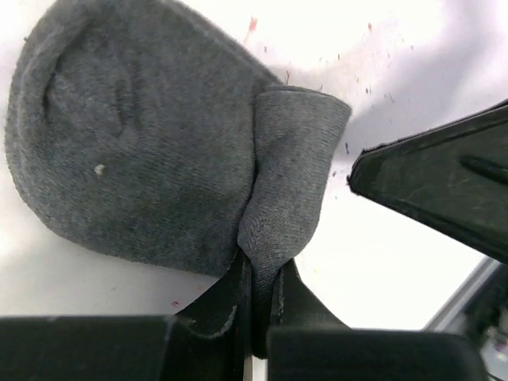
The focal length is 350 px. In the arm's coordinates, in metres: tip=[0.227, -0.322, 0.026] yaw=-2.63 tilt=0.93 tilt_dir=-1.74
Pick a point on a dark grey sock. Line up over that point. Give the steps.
Dark grey sock: at (133, 142)
Going straight down, the gripper lands at: (252, 250)
Error right in the image ≈ -0.051 m
Error up in the image ≈ 0.048 m
Image right, in the arm's axes = (cos(yaw), sin(yaw)) = (cos(-2.63), sin(-2.63)) = (-0.872, -0.490)
Image up, in the arm's axes = (-sin(yaw), cos(yaw)) = (0.490, -0.872)
Move = error right × image right + error up × image up = -0.051 × (-0.872, -0.490) + 0.048 × (0.490, -0.872) = (0.068, -0.017) m
Target = tip + move = (0.227, -0.322) + (0.068, -0.017) = (0.295, -0.339) m
Distance to move = √(0.068² + (-0.017)²) = 0.070 m
Already lined up (within 0.02 m)? 0.070 ≥ 0.02, so no
